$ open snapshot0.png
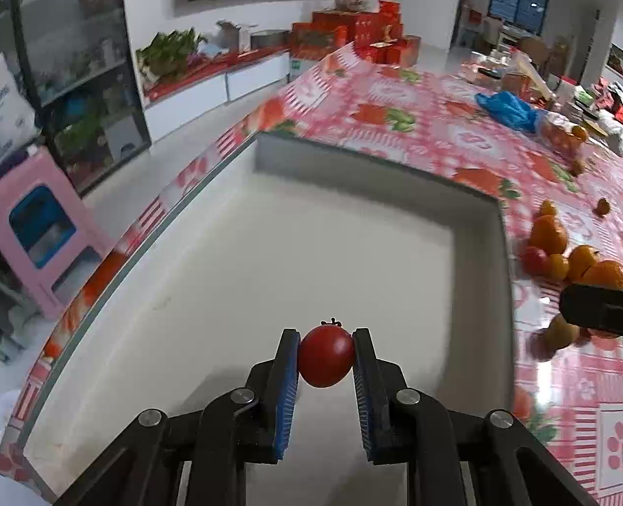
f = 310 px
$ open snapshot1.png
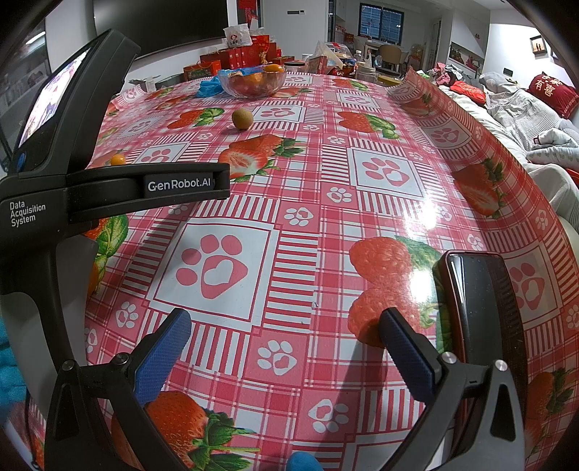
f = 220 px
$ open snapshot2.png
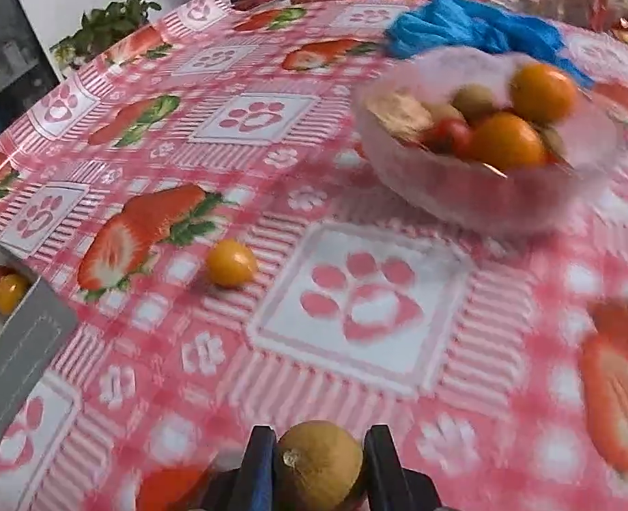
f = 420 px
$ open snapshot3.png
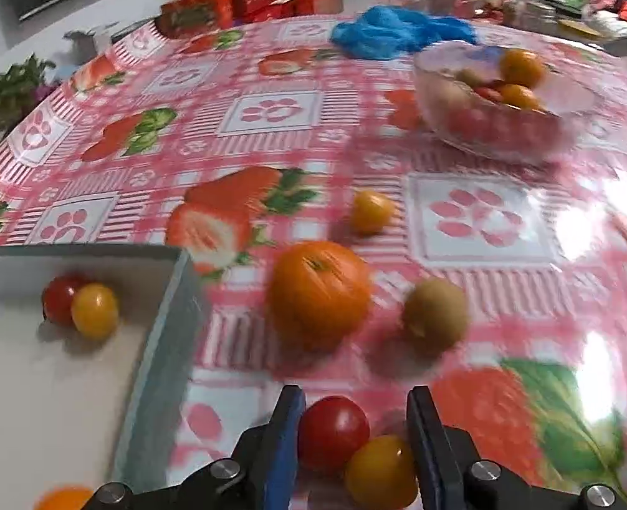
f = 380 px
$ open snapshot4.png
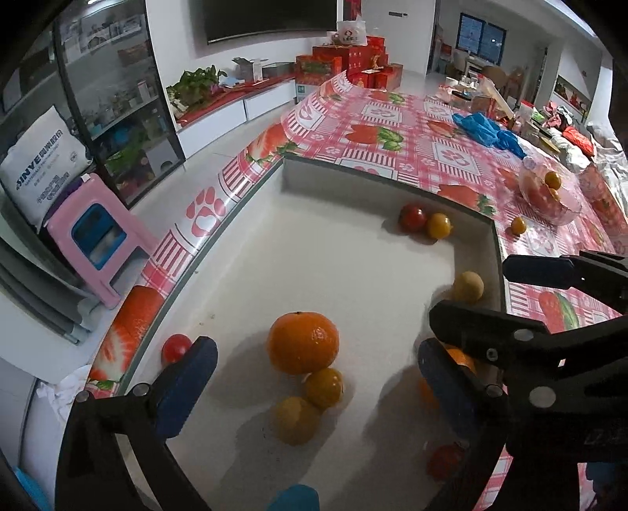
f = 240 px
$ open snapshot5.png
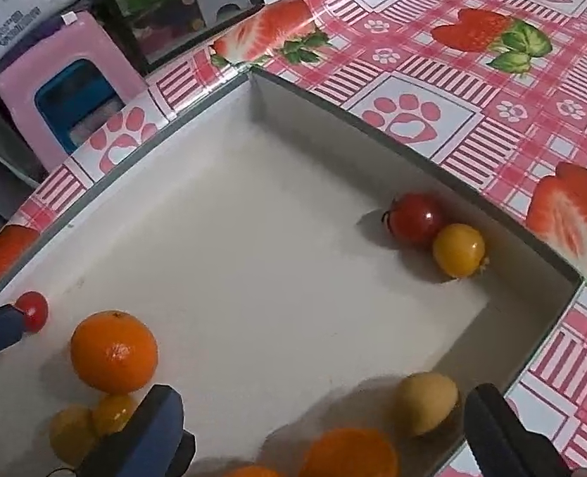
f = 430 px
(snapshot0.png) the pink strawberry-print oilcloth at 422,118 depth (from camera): 15 inches
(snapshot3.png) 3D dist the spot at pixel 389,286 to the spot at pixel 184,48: 19 inches
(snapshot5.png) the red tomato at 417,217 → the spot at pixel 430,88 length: 5 inches
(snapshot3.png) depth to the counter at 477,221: 7 inches
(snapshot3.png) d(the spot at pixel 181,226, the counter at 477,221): 6 inches
